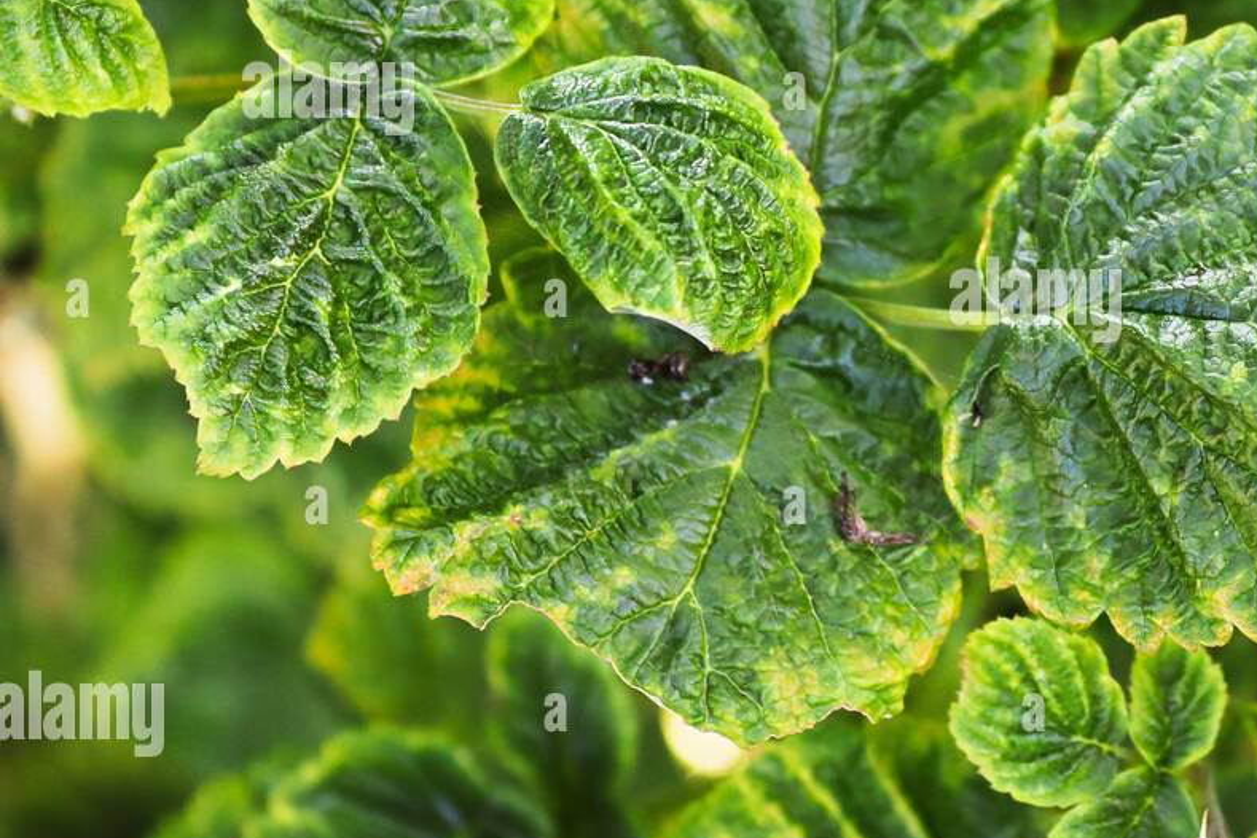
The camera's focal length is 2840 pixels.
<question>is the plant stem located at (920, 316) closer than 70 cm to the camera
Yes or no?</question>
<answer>yes</answer>
